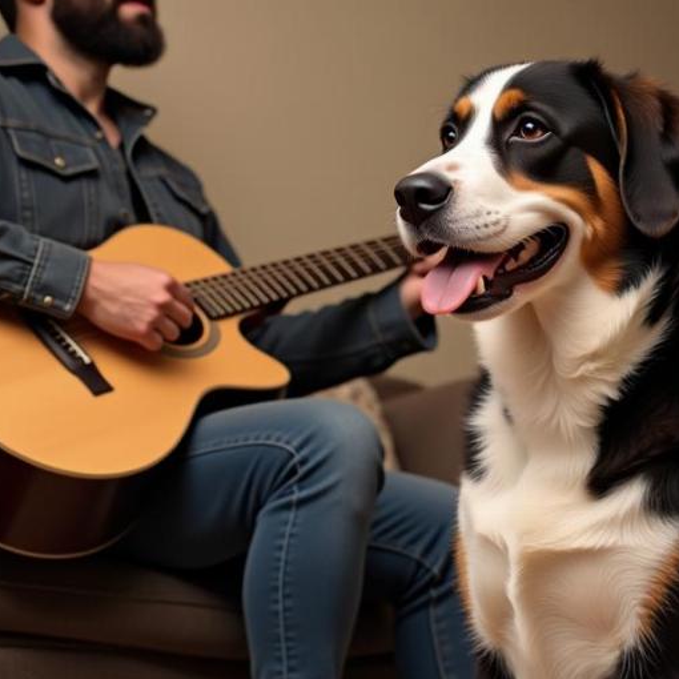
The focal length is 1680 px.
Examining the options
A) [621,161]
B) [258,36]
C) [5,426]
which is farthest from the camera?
[258,36]

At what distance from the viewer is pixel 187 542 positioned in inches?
82.1

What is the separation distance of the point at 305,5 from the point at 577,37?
81cm

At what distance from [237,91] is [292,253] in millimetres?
325

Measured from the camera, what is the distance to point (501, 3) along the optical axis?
372 cm

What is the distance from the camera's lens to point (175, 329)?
2.10 meters

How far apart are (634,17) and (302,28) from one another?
105 centimetres

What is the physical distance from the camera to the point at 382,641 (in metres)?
2.33

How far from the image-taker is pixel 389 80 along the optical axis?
349 centimetres

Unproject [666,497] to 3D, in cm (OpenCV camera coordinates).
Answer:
(27, 13, 135)

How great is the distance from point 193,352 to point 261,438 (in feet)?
0.65

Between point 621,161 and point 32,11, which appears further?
point 32,11

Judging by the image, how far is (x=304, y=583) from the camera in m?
1.97

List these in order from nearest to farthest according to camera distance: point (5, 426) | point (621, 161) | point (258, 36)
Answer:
point (621, 161)
point (5, 426)
point (258, 36)

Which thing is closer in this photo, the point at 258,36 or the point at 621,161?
the point at 621,161

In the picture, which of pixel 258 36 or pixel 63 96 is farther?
pixel 258 36

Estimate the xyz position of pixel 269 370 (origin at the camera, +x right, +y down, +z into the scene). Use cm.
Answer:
(-9, 4, 222)

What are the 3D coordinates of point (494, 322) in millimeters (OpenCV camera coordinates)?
(135, -15, 1463)

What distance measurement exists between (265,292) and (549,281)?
0.89 meters

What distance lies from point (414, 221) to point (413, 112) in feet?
7.15

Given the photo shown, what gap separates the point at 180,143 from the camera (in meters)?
3.11

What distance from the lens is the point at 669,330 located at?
1419mm

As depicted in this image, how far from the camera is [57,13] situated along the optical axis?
257cm
